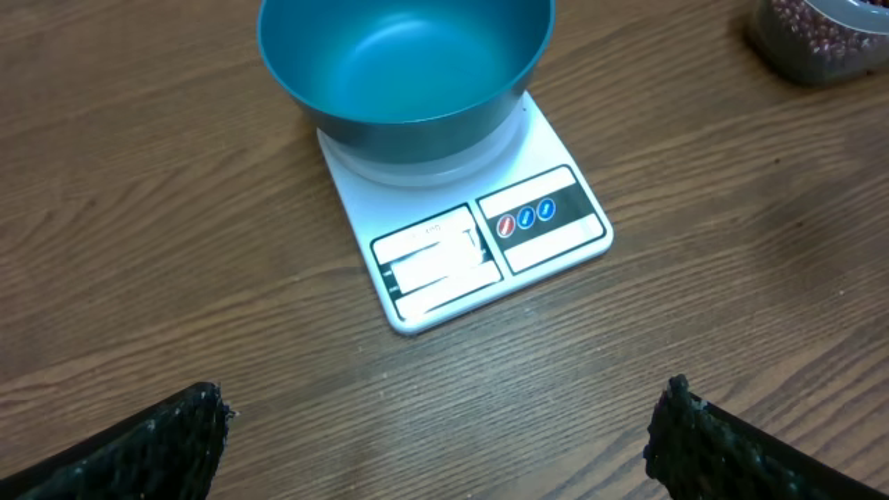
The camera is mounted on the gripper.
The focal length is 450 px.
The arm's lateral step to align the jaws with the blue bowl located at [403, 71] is 3.0 centimetres to the left.
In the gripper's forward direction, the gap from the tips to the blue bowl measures 26.5 centimetres.
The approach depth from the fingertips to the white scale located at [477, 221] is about 19.6 centimetres.
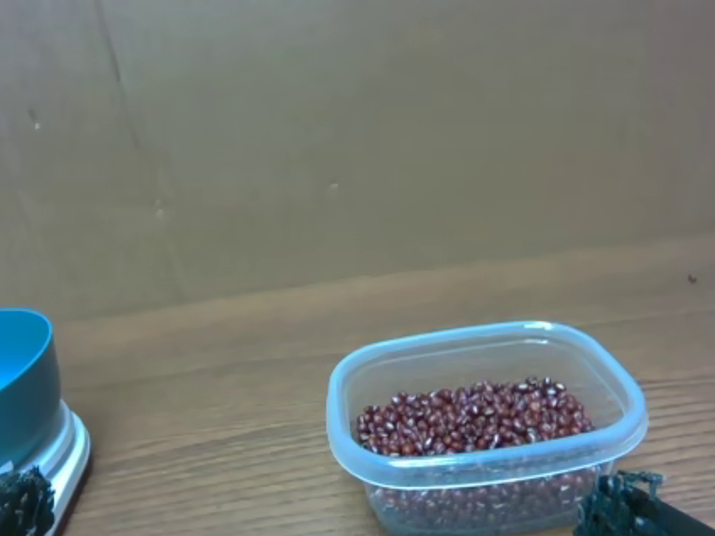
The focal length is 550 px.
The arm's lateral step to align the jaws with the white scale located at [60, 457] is 17.6 centimetres to the left.
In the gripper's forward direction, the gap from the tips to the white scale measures 21.8 centimetres.
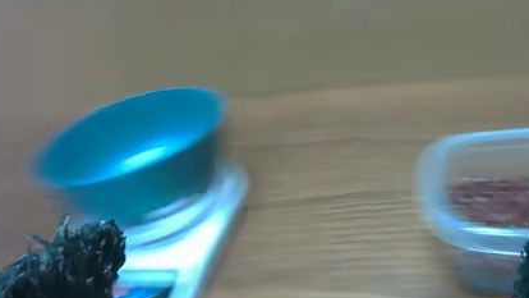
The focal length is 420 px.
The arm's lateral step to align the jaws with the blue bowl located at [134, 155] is 21.0 centimetres to the left.
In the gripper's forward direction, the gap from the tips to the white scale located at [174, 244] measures 19.3 centimetres.
